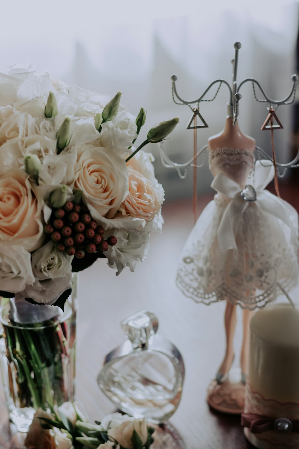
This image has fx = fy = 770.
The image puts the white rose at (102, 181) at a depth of fifty-four centimetres.
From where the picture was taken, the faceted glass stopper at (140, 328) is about sixty-seven centimetres away.
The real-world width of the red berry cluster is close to five centimetres.
